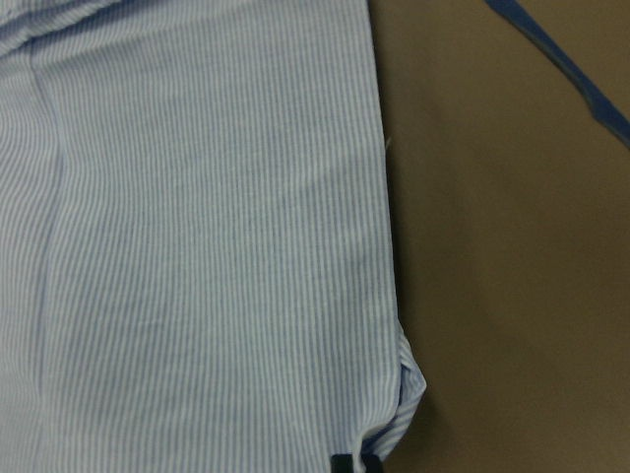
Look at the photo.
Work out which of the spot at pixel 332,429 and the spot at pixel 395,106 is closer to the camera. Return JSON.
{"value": "spot at pixel 332,429"}

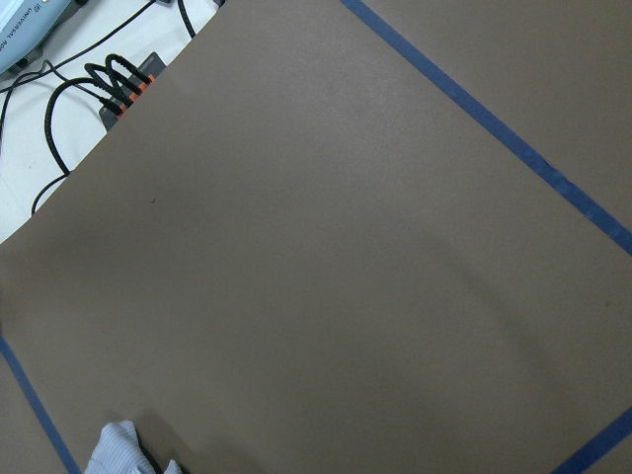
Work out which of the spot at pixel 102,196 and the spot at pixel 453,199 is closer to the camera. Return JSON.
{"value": "spot at pixel 453,199"}

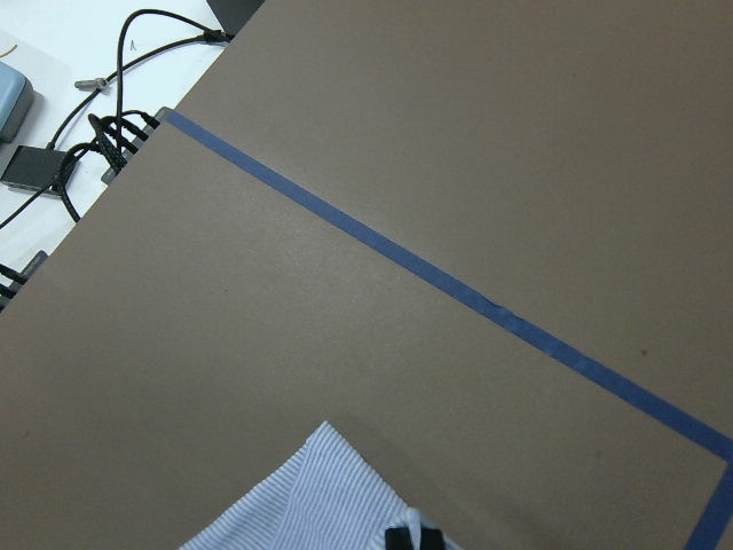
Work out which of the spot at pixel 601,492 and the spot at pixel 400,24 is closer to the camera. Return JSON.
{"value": "spot at pixel 601,492"}

